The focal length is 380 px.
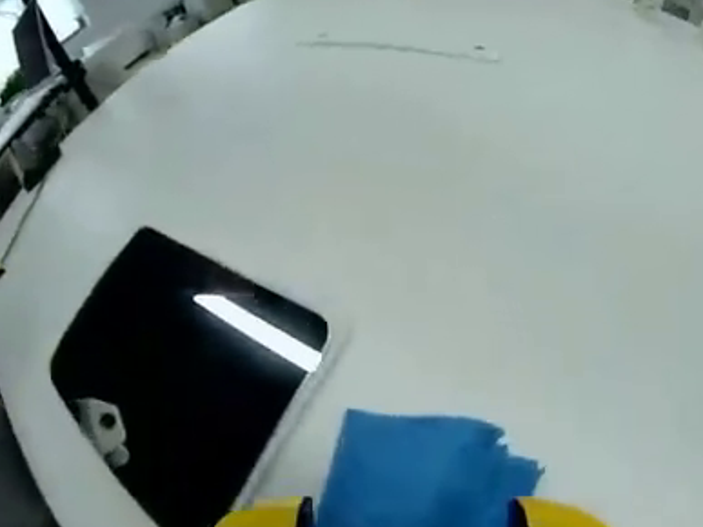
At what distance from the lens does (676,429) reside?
0.134m

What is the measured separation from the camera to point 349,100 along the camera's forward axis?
1.166 feet

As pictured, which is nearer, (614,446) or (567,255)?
(614,446)

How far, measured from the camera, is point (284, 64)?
0.454m

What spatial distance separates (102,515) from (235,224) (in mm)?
233

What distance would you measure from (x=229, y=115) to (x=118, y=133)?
0.241 meters

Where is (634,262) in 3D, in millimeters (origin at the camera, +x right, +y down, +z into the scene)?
(178, -8, 196)

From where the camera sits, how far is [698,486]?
111mm

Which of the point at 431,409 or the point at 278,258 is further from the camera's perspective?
the point at 278,258

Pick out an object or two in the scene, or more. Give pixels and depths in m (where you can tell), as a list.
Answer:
- blue cleaning cloth [416, 497]: 0.136 m
- white tabletop [553, 231]: 0.221 m
- mirror [180, 380]

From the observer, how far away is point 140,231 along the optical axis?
0.307 meters

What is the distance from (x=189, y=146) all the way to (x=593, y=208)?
385 millimetres

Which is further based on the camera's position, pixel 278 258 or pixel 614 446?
pixel 278 258

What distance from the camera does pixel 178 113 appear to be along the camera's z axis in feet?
1.473

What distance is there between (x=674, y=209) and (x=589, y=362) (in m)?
0.159

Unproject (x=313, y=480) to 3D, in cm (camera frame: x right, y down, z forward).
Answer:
(-2.1, 10.5, 16.6)

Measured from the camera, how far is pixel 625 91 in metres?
0.309

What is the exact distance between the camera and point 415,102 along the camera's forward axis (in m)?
0.332
